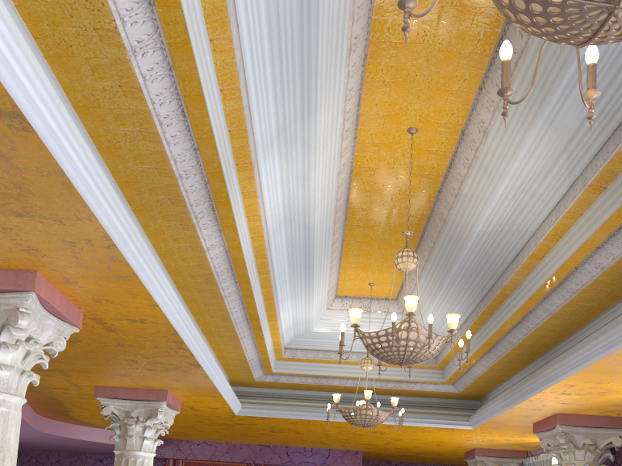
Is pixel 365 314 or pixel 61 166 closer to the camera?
pixel 61 166

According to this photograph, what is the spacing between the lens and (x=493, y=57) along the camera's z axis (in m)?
5.49

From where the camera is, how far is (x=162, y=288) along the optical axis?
18.3 ft

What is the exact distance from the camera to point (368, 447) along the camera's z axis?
14945 mm

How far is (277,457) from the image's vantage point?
15.6 meters

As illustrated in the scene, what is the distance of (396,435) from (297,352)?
3.11m

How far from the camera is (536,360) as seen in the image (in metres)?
8.98

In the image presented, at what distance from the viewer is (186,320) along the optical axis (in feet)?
21.3

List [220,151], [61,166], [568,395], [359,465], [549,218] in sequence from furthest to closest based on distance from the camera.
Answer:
[359,465] → [568,395] → [549,218] → [220,151] → [61,166]

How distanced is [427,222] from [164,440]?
10.3 metres

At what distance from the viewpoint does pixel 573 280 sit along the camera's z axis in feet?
21.1

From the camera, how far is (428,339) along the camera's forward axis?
5184 mm

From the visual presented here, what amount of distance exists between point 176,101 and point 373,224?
14.0 feet

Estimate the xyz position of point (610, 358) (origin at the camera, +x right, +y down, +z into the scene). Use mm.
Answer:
(2814, 1158, 6499)

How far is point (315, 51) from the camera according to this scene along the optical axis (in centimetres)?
476

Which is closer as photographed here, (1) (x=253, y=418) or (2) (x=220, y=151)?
(2) (x=220, y=151)

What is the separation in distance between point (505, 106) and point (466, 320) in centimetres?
689

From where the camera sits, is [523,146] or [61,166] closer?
[61,166]

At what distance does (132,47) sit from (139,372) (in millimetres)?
5456

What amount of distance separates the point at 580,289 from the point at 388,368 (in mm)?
5036

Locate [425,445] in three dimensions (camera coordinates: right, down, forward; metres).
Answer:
(2.41, 4.32, 13.86)

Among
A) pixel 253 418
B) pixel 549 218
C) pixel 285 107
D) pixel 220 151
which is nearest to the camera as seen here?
pixel 220 151

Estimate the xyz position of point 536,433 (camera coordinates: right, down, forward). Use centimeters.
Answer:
(344, 297, 1019)
